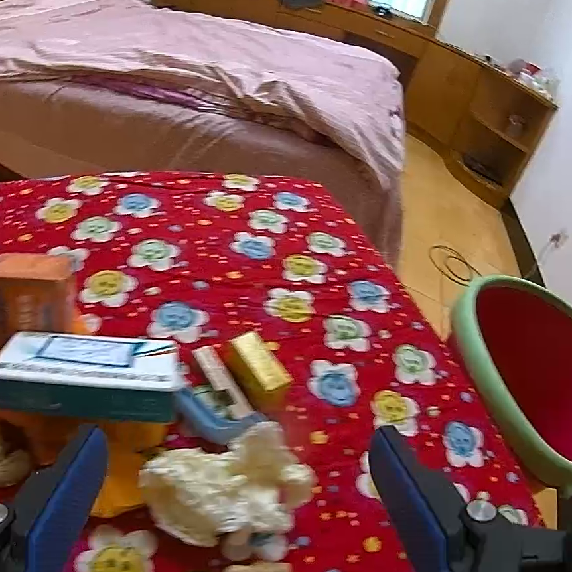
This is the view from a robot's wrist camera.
To grasp the yellow box @ x=253, y=363, the gripper must open about 27 mm.
The 3D distance between the flowered red quilt @ x=190, y=258 and the orange box @ x=28, y=291 comes to 153 mm.
The yellow box @ x=253, y=363 and the teal box @ x=42, y=372 are 116 mm apart.
Lengthwise, the yellow box @ x=253, y=363 comes in at around 49 mm.
Ranking the teal box @ x=42, y=372 and the orange box @ x=28, y=291 by depth, the farther comes out as the orange box.
